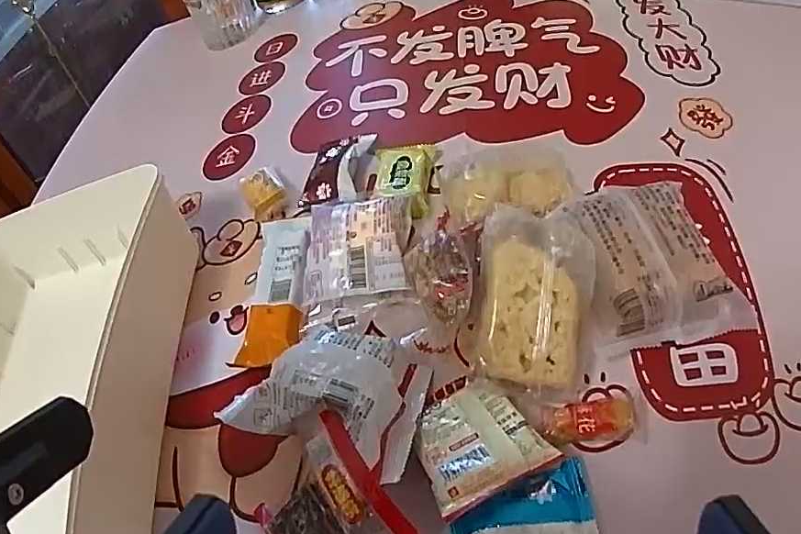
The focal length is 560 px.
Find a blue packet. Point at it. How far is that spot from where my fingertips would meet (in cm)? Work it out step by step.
Where the fingertips would meet: pixel (471, 492), depth ≈ 12.9 cm
Blue packet: pixel (543, 510), depth ≈ 26.9 cm
Forward = object depth − fingertip depth = 26.9 − 12.9 = 14.0 cm
Right of the fingertips ≈ 3.7 cm
Down from the fingertips ≈ 5.0 cm
Distance = √(forward² + right² + down²) = √(14.0² + 3.7² + 5.0²) = 15.3 cm
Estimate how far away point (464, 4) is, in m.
0.572
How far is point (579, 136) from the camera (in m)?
0.430
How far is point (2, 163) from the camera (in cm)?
93.1
